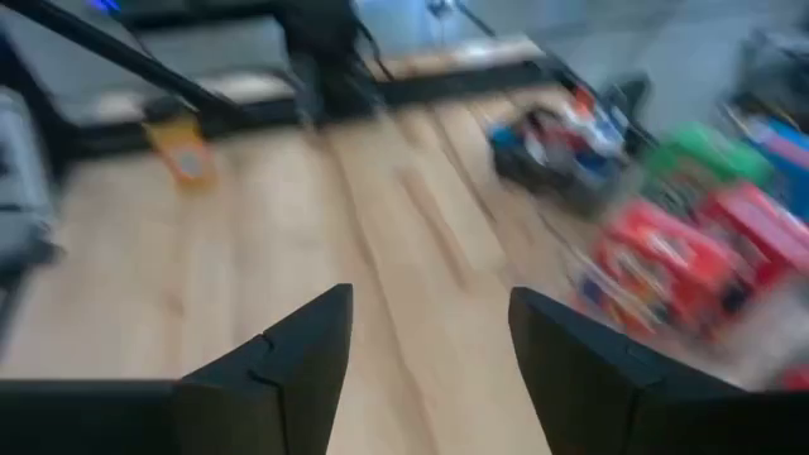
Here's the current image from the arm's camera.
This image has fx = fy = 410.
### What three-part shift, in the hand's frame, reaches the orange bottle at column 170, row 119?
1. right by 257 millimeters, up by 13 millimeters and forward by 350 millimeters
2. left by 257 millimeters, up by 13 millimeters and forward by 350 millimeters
2

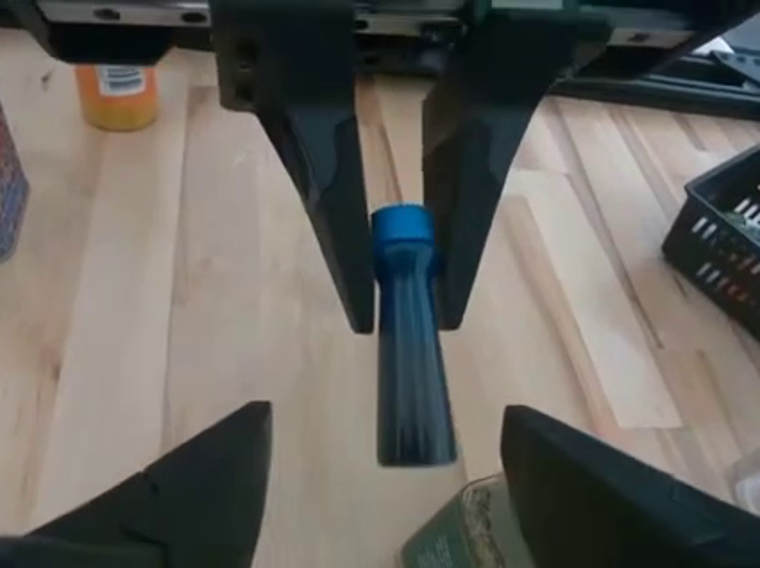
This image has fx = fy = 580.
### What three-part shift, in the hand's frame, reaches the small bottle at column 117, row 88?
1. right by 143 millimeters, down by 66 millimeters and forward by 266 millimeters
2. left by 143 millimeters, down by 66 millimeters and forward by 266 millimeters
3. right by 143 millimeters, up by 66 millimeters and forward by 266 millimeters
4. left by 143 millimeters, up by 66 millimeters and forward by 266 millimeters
4

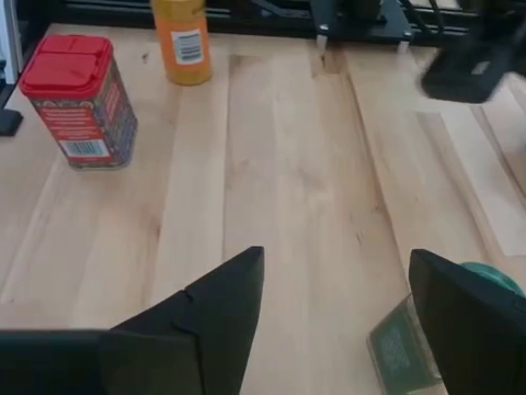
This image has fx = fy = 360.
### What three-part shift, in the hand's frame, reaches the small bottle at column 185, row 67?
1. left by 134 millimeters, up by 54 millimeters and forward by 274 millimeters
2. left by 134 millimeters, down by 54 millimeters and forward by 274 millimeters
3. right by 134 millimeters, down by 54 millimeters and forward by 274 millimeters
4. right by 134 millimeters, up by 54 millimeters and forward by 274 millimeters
1

